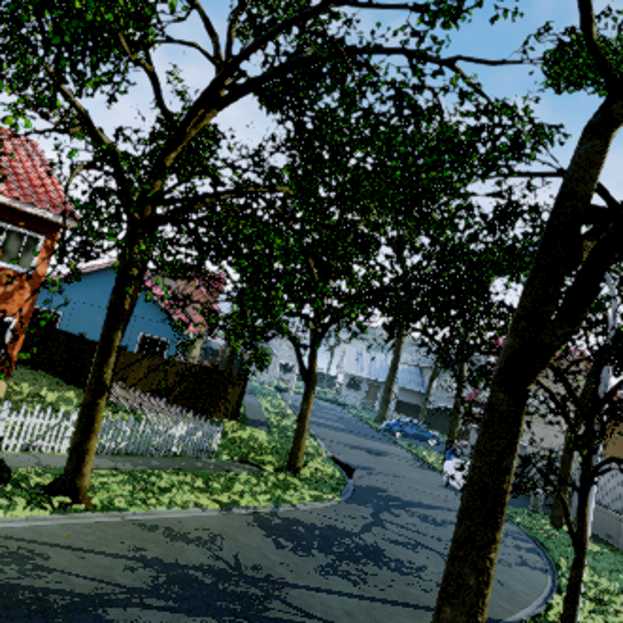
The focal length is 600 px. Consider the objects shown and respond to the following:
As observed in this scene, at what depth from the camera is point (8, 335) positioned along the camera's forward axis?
21191 mm

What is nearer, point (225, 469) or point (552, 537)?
point (225, 469)

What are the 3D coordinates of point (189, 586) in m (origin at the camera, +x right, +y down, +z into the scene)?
(-2.17, 4.76, 11.57)

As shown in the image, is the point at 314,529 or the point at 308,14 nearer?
the point at 308,14

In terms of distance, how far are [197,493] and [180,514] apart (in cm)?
197

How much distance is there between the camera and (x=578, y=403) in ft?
39.5

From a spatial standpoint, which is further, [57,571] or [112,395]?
[112,395]

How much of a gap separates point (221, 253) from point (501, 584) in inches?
461

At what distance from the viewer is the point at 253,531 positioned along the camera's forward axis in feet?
51.6

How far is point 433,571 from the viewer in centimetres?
1646

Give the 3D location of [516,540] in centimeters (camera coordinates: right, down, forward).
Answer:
(721, 784, 2275)

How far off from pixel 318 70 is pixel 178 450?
13069 mm

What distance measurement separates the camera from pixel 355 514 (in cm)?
2027

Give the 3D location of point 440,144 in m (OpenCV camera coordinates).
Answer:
(2.19, -2.88, 9.96)

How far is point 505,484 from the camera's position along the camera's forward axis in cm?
706

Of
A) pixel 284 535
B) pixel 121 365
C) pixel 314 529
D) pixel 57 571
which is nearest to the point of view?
pixel 57 571

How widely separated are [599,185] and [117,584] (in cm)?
1004

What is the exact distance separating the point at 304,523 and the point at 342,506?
350cm

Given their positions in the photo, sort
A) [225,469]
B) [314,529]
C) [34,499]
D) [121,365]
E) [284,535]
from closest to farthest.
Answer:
[34,499], [284,535], [314,529], [225,469], [121,365]

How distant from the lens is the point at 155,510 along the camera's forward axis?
15.2 m

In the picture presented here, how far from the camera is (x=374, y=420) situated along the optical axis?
5578cm

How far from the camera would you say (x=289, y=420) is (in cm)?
4105

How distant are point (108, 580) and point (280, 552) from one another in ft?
15.6
